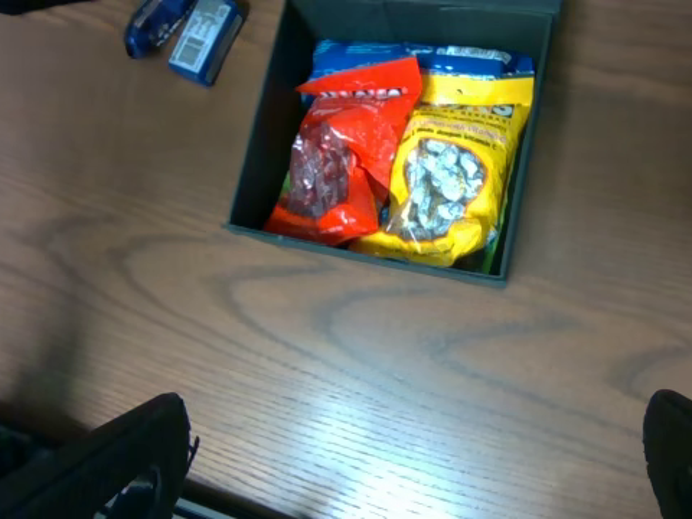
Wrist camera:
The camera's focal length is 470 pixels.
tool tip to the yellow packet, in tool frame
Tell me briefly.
3.3 cm to the right, 1.0 cm up and 25.3 cm forward, gripper frame.

